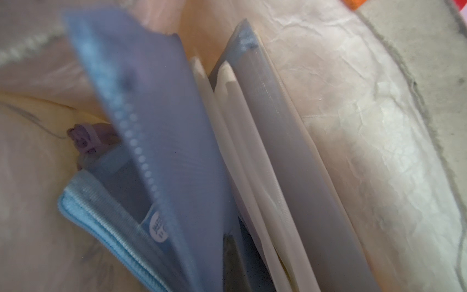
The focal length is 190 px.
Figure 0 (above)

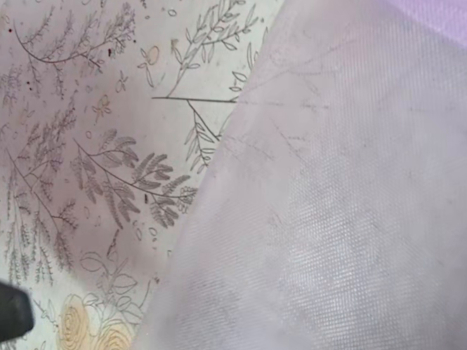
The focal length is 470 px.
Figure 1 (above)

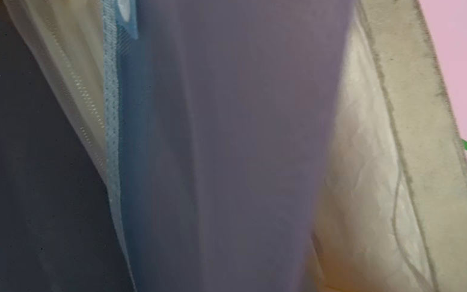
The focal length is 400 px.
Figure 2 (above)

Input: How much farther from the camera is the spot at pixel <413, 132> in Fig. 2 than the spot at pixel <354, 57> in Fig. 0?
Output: 74mm
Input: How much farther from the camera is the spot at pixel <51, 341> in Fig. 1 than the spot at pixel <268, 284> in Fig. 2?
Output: 162mm
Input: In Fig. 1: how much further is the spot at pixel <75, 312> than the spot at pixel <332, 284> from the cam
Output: ~111mm
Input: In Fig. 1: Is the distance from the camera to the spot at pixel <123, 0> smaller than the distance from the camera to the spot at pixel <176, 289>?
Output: no
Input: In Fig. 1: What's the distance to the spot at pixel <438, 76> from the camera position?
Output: ~115mm
